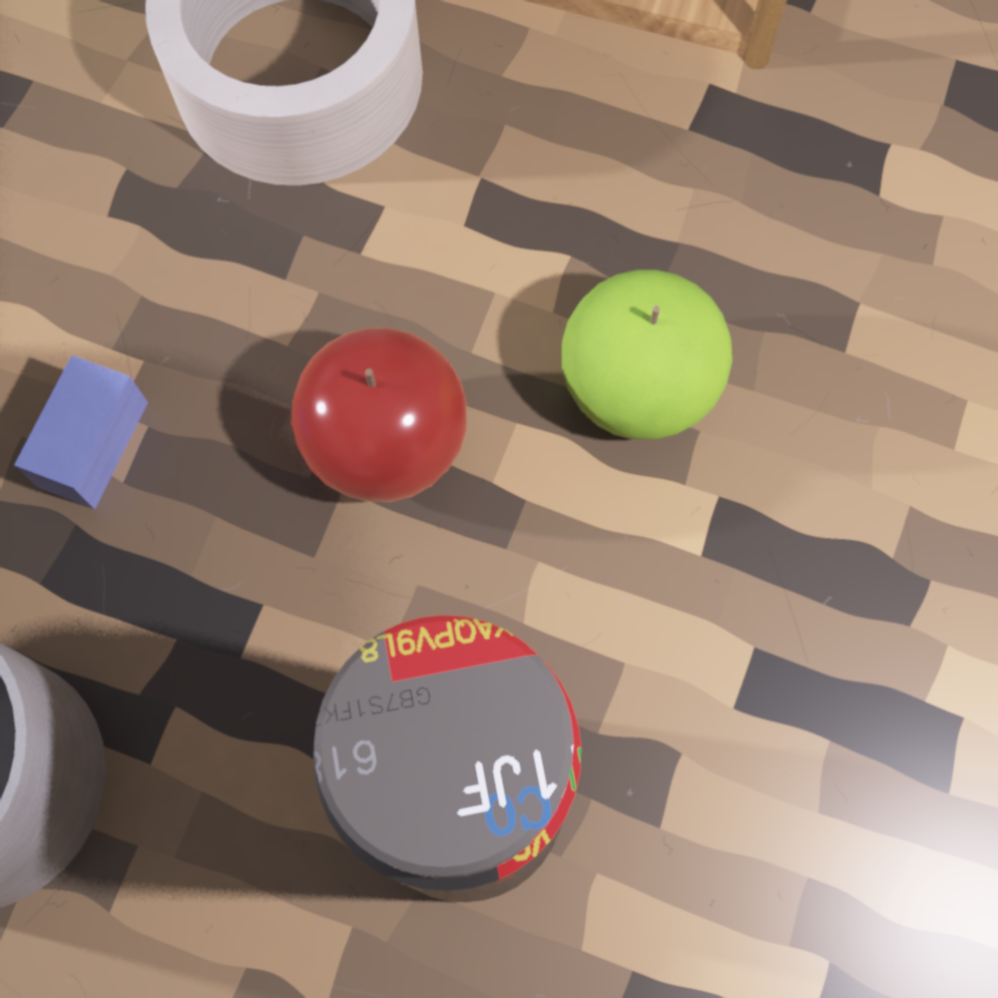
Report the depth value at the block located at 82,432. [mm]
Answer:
487 mm
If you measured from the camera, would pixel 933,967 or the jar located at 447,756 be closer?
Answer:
the jar located at 447,756
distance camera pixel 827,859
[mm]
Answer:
464 mm
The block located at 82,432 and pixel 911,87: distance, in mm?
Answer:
356 mm
